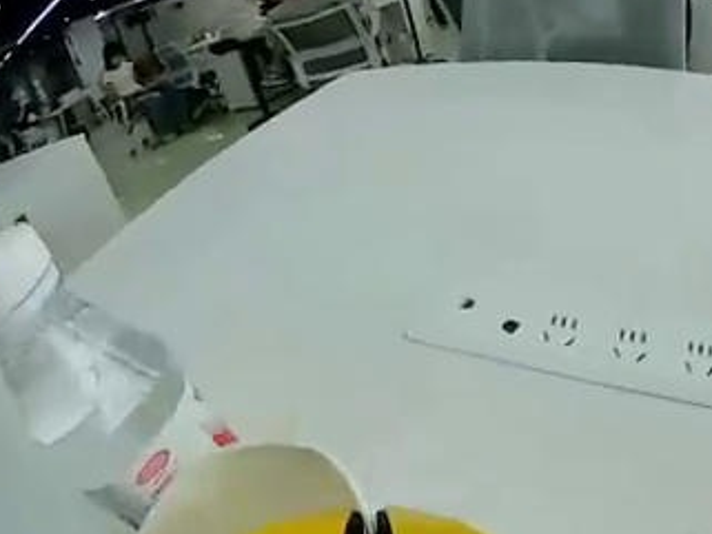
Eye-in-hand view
**Question:** How far away from the viewer does the point at (218,437) sit? Reply in plain English.
**Answer:** Estimated at 5.7 in.

**Question:** what depth is the point at (27,114) at
Reply in plain English.
**Answer:** It's roughly 172.4 in from the lens.

**Question:** Under 82 in from the camera, the point at (222,65)?
**Answer:** no

**Question:** Find the distance between the point at (25,304) and the camera. Reply in plain English.
**Answer:** Approximately 3.9 in.

**Question:** Is it the point at (276,258) or the point at (324,346) that's farther from the camera? Reply in plain English.
**Answer:** It would be the point at (276,258).

**Question:** what is distance of the point at (23,428) to the camera
Reply in plain English.
**Answer:** It's 12.2 in away.

**Question:** What's the distance between the point at (25,304) and the point at (222,65)? Reply in plain English.
**Answer:** Around 164.4 in.

